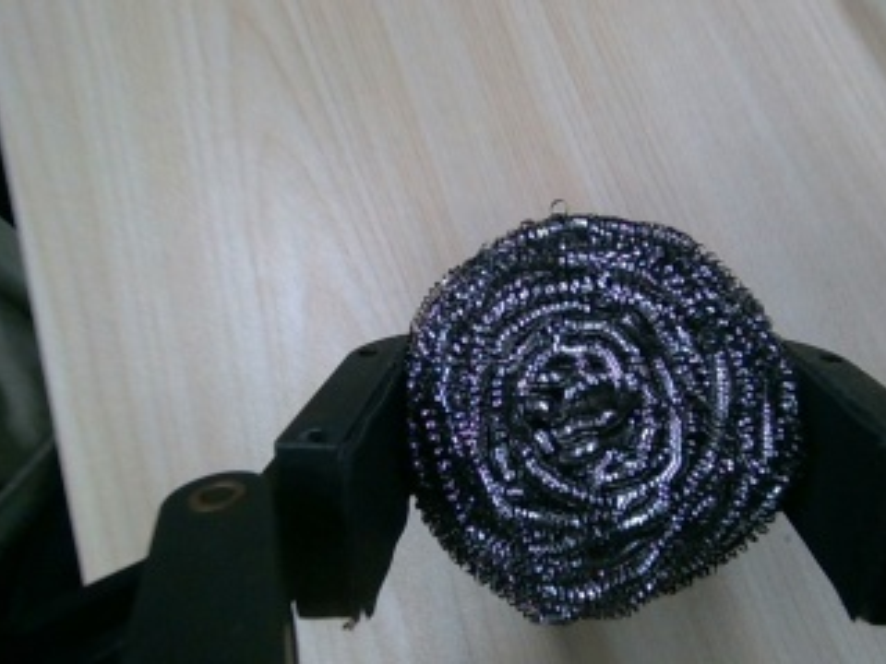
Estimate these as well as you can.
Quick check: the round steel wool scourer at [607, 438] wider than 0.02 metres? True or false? True
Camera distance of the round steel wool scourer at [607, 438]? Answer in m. Estimated at 0.069 metres.
